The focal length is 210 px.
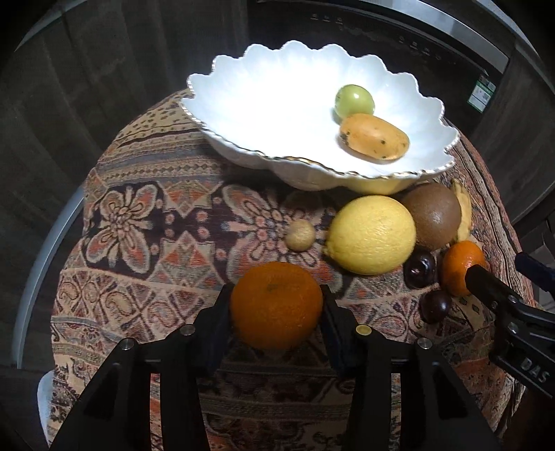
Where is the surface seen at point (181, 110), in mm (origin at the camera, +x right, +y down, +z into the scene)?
(-134, -179, 248)

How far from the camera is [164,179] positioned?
187 mm

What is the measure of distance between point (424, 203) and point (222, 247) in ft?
0.515

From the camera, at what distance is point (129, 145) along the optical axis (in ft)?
0.718

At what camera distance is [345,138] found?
182mm

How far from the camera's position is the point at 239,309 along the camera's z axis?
3.65 inches

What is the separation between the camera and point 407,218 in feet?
0.385

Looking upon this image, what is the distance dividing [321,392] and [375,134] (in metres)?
0.212

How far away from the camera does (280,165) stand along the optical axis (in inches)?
4.66

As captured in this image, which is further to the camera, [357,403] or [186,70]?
[186,70]

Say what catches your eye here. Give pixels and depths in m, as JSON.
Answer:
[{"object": "green fruit", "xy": [354, 101], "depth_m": 0.183}, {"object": "white bowl", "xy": [264, 101], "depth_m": 0.228}, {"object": "dark orange", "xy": [276, 305], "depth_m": 0.089}, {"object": "patterned cloth", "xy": [146, 243], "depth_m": 0.157}, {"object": "speckled orange-yellow fruit", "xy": [375, 137], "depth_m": 0.164}, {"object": "lemon", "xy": [371, 234], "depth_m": 0.114}]

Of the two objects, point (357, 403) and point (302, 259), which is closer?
point (357, 403)

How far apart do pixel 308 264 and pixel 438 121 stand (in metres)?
0.215

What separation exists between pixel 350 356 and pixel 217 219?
0.136m

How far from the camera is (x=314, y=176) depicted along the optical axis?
11.8 cm

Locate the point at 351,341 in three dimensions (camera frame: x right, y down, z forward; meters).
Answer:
(0.030, 0.041, 0.072)

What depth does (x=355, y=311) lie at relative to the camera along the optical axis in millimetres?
136

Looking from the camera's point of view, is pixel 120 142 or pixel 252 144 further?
pixel 120 142
